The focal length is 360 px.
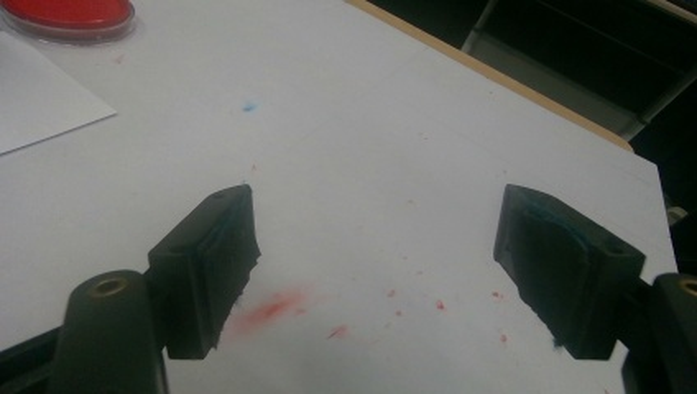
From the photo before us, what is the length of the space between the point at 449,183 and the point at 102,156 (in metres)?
0.216

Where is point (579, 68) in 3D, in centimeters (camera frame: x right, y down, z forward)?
(94.1, -52.3, 144.1)

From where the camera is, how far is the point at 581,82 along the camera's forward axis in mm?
1465

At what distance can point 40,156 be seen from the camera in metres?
0.177

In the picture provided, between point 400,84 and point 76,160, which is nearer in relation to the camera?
point 76,160

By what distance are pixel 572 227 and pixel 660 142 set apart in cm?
182.8

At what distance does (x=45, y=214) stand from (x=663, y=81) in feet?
5.994

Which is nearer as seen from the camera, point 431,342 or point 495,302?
point 431,342

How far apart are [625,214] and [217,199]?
346 mm

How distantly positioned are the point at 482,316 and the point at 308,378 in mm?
99

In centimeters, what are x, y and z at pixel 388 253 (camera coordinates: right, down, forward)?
(2.3, 3.2, 20.0)

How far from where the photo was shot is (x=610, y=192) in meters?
0.322

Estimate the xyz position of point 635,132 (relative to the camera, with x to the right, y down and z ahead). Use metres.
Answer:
(1.152, -0.259, 1.420)

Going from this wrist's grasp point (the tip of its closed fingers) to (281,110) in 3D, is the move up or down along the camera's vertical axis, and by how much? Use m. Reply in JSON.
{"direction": "up", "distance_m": 0.069}

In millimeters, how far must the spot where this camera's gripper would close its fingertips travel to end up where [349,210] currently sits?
101

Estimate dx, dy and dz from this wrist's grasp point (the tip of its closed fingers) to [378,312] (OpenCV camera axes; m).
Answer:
(0.006, 0.050, 0.061)

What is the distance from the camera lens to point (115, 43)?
256 mm

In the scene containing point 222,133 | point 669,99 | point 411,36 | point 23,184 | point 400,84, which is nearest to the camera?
point 23,184

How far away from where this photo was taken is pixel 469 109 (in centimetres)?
34.9

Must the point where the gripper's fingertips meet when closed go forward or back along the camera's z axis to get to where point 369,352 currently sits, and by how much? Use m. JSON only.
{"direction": "forward", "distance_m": 0.046}

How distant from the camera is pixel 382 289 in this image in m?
0.183

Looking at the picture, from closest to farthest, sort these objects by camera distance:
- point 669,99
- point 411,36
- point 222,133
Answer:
1. point 222,133
2. point 411,36
3. point 669,99

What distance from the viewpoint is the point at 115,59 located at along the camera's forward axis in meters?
0.244

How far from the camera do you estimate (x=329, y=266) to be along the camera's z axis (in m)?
0.183

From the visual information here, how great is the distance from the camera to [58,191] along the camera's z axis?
16.7 cm

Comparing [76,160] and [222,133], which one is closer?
[76,160]

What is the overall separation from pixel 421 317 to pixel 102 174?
176 millimetres
